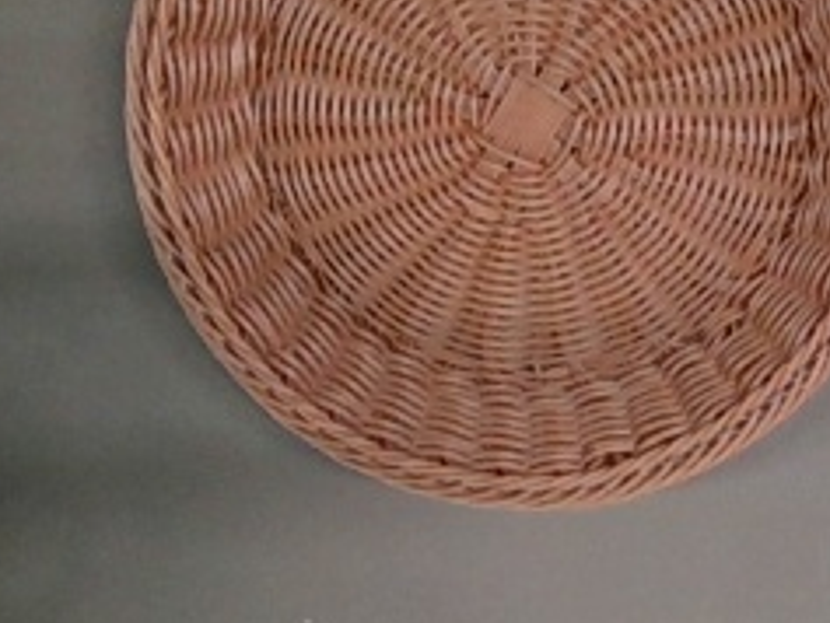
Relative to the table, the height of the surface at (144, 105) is 1.9 in.
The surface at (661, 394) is 1.1 in above the table.
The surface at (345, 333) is 0.7 in above the table.
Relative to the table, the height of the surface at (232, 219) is 1.1 in.
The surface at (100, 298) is 0.0 in above the table.
